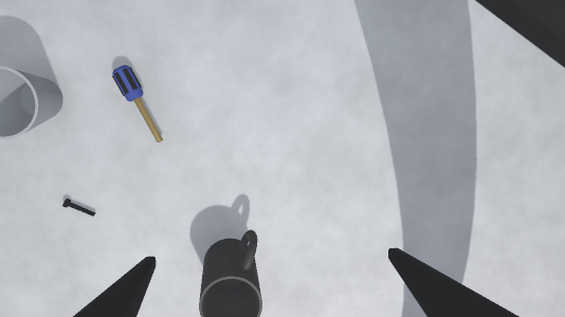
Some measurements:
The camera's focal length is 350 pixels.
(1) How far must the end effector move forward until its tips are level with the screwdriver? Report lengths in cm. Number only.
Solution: 27.8
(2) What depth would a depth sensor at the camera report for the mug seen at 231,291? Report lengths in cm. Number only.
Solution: 48.1
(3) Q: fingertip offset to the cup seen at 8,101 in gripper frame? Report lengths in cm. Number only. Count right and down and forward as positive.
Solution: [-29.5, -4.9, 26.9]
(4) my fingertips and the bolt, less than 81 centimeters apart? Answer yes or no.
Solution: yes
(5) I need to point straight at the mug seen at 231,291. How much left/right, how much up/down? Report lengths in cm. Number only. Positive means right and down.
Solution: [-3.0, 21.1]
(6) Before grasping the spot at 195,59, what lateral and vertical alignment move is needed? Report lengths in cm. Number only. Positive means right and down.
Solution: [-7.5, -10.0]
